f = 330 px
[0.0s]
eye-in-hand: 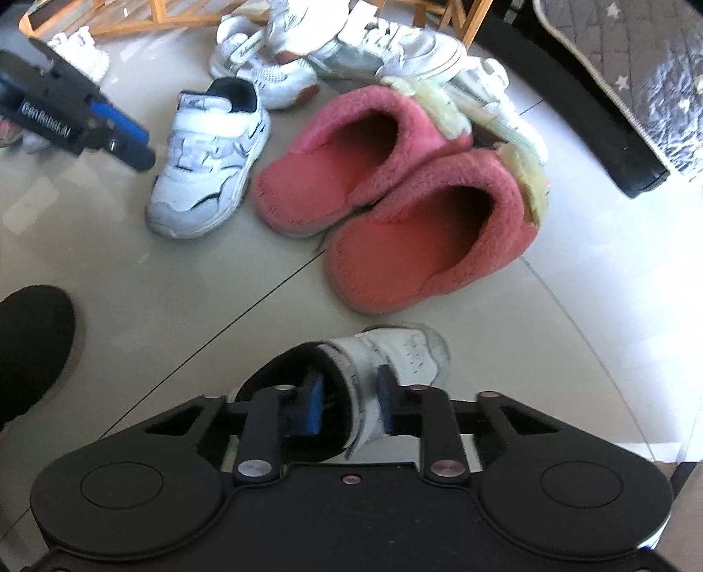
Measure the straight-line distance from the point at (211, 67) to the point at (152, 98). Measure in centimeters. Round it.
Roughly 8 cm
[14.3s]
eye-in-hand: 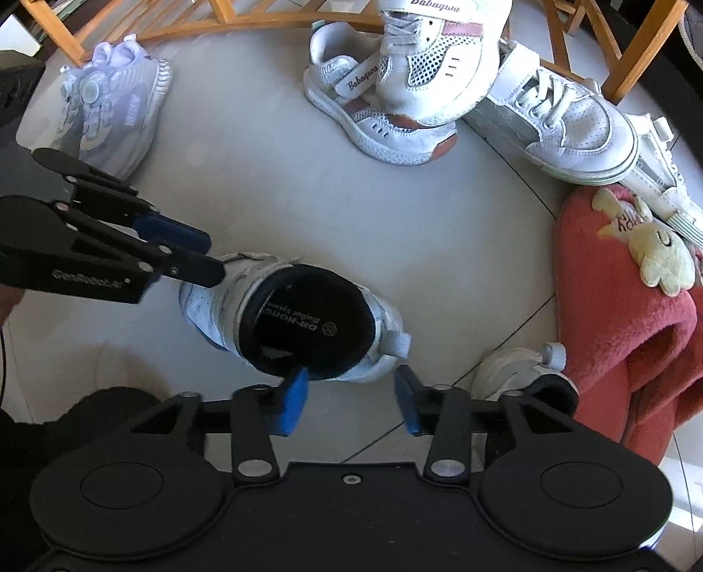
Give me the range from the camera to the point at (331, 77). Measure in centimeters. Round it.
Roughly 22 cm
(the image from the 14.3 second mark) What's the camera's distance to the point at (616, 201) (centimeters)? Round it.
Roughly 17 cm
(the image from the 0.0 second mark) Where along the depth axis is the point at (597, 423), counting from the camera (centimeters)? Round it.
Roughly 23 cm
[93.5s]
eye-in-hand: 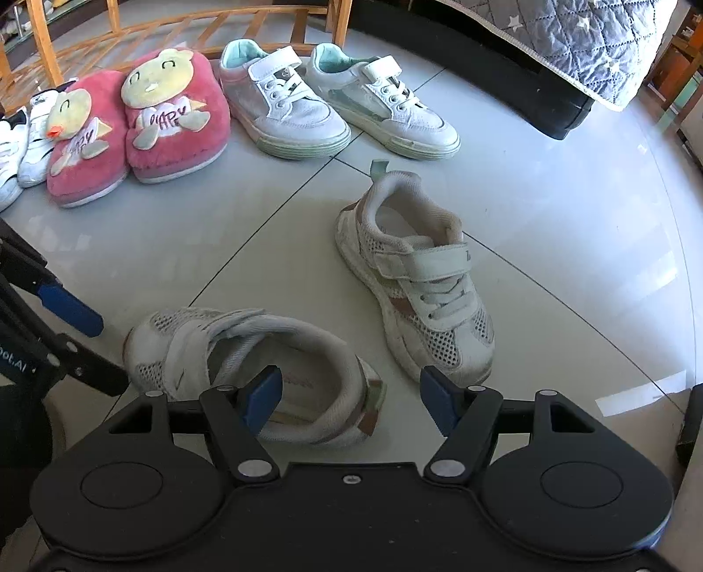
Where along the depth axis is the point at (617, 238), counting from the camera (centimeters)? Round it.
Roughly 33 cm
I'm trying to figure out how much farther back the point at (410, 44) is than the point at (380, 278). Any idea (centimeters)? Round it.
Roughly 23 cm
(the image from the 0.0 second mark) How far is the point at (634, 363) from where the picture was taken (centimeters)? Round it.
Roughly 26 cm
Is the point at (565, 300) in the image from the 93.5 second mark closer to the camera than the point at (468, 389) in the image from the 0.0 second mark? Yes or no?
No
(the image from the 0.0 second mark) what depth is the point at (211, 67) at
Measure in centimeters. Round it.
Roughly 29 cm
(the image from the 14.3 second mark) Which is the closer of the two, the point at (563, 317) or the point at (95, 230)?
The point at (95, 230)
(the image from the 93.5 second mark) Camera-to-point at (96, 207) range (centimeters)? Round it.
Roughly 23 cm
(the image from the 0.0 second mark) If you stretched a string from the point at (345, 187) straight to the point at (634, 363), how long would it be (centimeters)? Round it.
Roughly 36 cm
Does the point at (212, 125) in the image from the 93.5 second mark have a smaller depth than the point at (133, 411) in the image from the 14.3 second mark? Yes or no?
No
